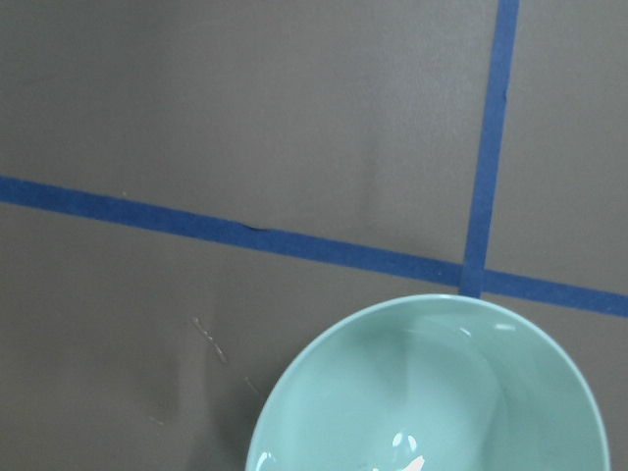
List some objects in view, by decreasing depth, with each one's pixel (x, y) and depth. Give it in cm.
1. blue tape: [496, 282], 18.8 cm
2. blue tape: [479, 228], 18.8 cm
3. light green bowl: [431, 382], 18.1 cm
4. blue tape: [73, 202], 17.3 cm

